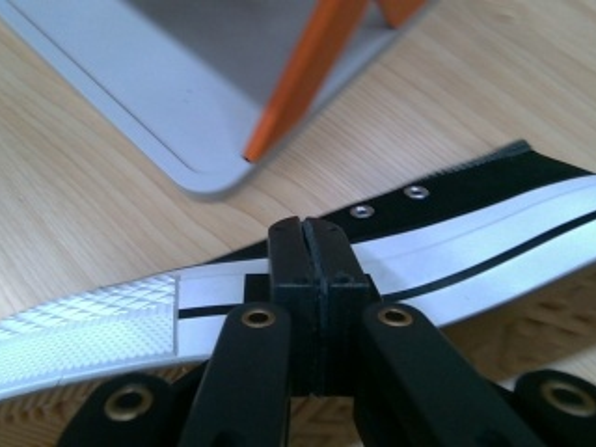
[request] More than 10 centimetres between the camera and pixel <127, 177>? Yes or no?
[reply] yes
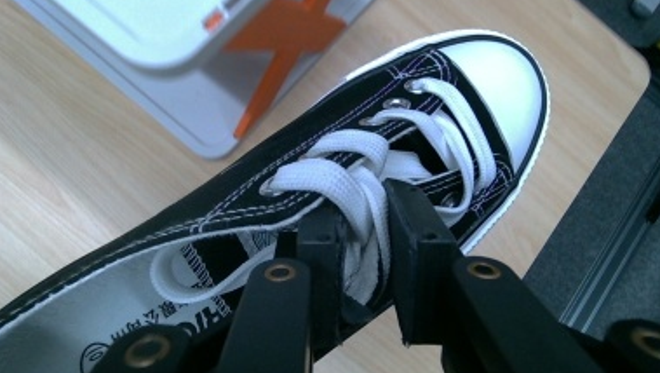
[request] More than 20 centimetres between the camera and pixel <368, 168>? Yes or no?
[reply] no
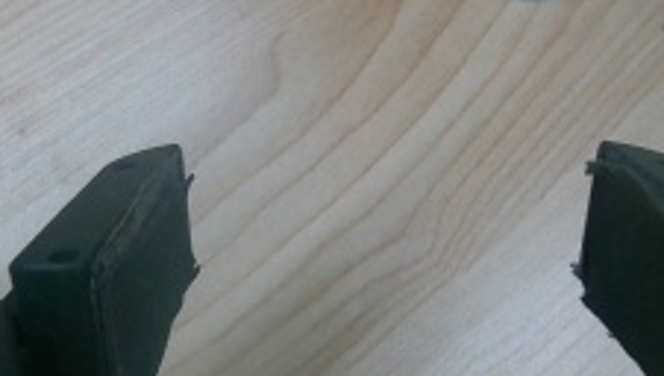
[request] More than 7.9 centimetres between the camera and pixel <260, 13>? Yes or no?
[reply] yes
